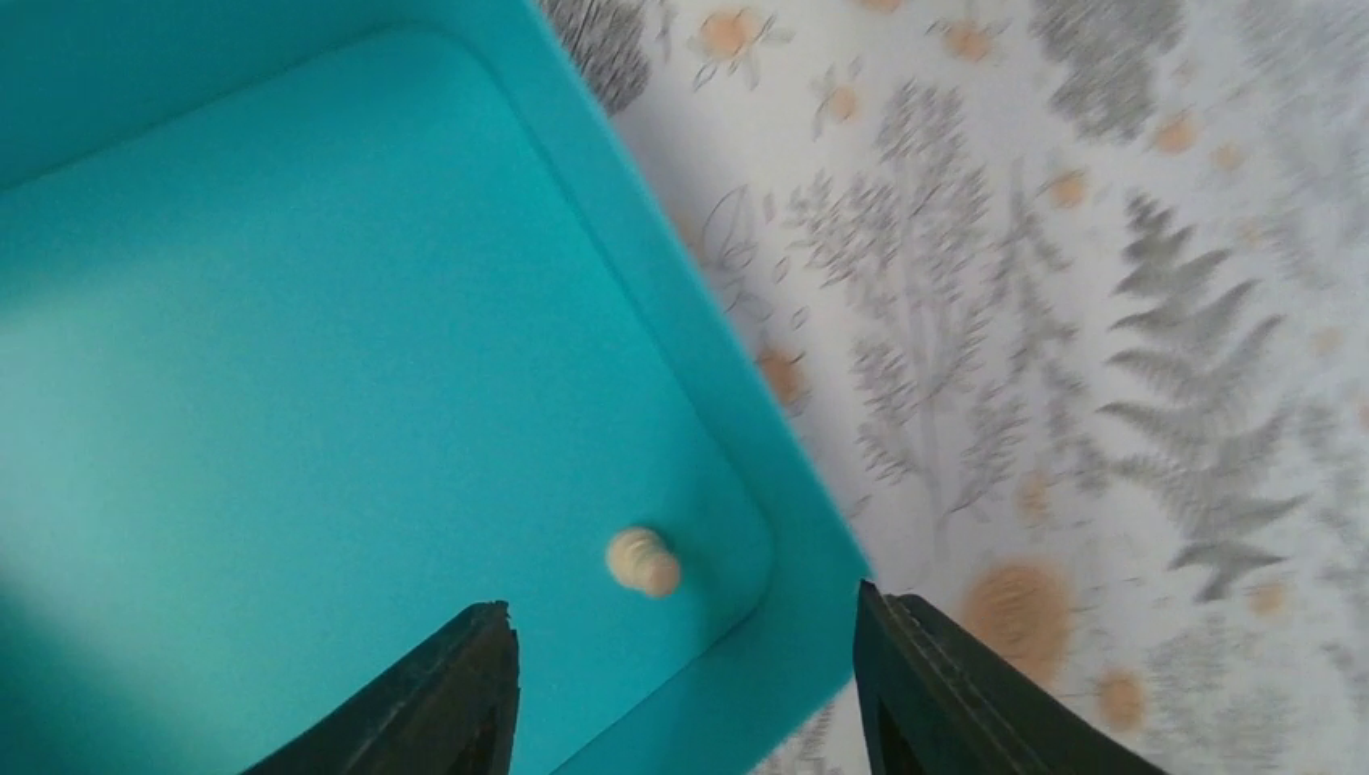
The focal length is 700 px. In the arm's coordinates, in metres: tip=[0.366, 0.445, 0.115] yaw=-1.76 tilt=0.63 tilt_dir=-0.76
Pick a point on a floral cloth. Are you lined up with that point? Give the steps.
Floral cloth: pixel (1014, 201)
Where the gripper would land if lowered vertically: (575, 547)
Offset right in the image ≈ 0.148 m
Offset up in the image ≈ 0.109 m
Image right, in the arm's axes = (cos(yaw), sin(yaw)) = (cos(-1.76), sin(-1.76)) = (-0.188, -0.982)
Image up, in the arm's axes = (-sin(yaw), cos(yaw)) = (0.982, -0.188)
Move = offset right × image right + offset up × image up = 0.148 × (-0.188, -0.982) + 0.109 × (0.982, -0.188) = (0.079, -0.166) m
New position = tip + move = (0.366, 0.445) + (0.079, -0.166) = (0.445, 0.279) m
Distance to move = √(0.079² + (-0.166)²) = 0.184 m
Lined up (within 0.02 m)? 0.184 ≥ 0.02, so no
